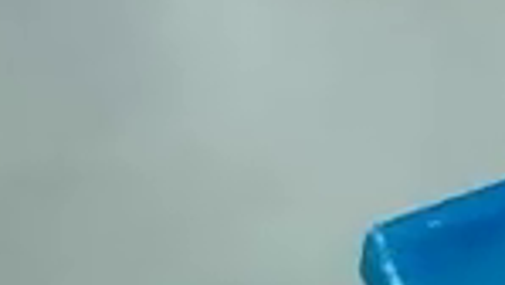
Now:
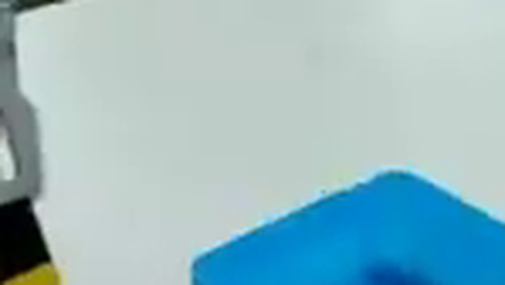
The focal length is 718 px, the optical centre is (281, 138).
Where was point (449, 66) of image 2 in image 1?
out of view
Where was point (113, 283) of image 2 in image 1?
[242, 211]
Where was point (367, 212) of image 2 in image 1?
out of view
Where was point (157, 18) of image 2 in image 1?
out of view
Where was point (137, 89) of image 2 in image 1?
out of view
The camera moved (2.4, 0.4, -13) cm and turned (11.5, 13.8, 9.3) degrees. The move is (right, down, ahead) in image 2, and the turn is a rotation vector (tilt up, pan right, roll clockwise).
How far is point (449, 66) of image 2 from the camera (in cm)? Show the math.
In image 1: out of view, so can't triangulate
Estimated depth ≈ 60.0 cm
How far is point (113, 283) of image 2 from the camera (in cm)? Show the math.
In image 1: (242, 211)
Lens distortion: too large to triangulate
Estimated depth ≈ 35.1 cm
